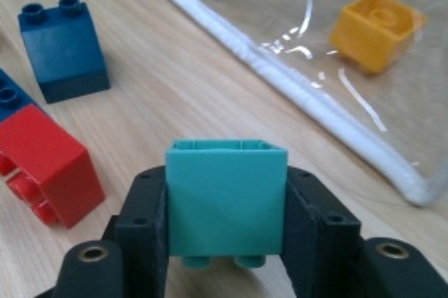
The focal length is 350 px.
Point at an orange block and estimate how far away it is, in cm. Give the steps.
Location: (377, 31)
Opposite edges: (350, 58), (394, 0)
Span in pixels = √((394 - 350)² + (58 - 0)²) = 73 px
Physical span ≈ 3.5 cm
Distance = focal length · physical span / span in pixels = 350 · 3.5 / 73 = 16.8 cm
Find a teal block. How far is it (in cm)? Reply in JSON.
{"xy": [224, 206], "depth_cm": 8.7}
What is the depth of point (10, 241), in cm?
12.6
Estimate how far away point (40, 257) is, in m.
0.123
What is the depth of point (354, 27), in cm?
16.8
